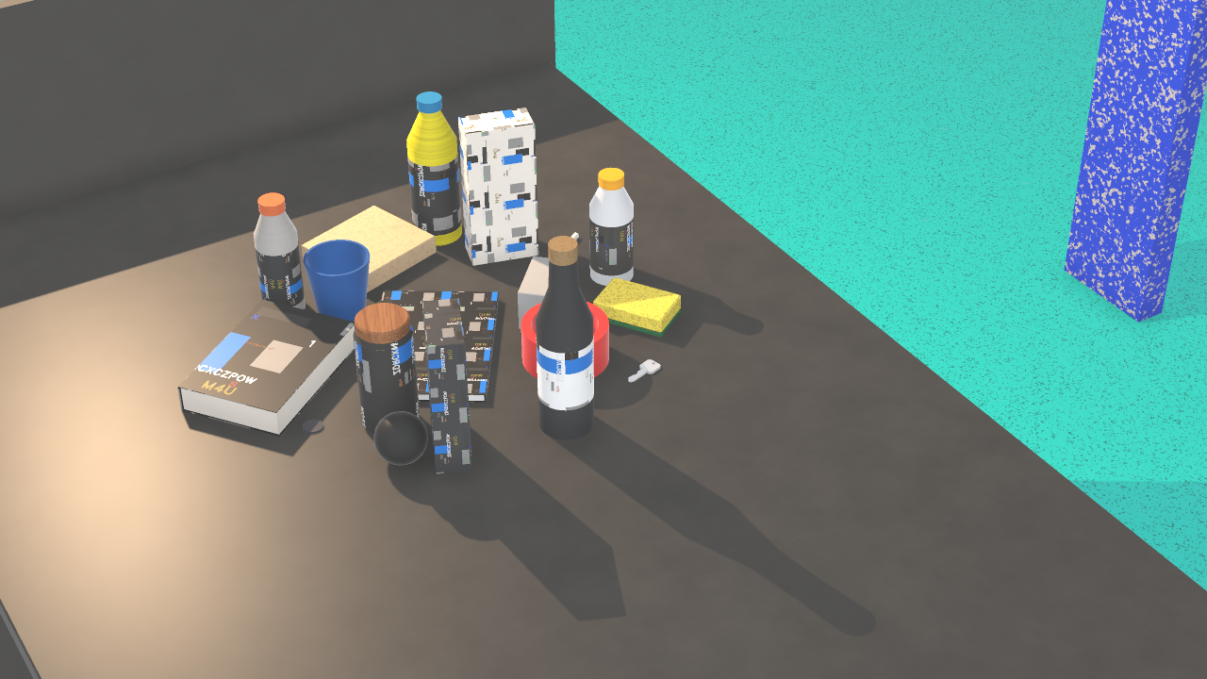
The coin at pixel (312, 425) is at a depth of 2.13 m.
Looking through the camera, the bottle at pixel (611, 229) is about 2.30 m away.
Of the two, the surface at (372, 244) and the jar at pixel (385, 362), the one nearest the camera is the jar at pixel (385, 362).
From where the picture was taken, the cup at pixel (338, 277) is about 2.23 m away.
Seen from the camera, the surface at (963, 422) lies at a depth of 2.13 m.
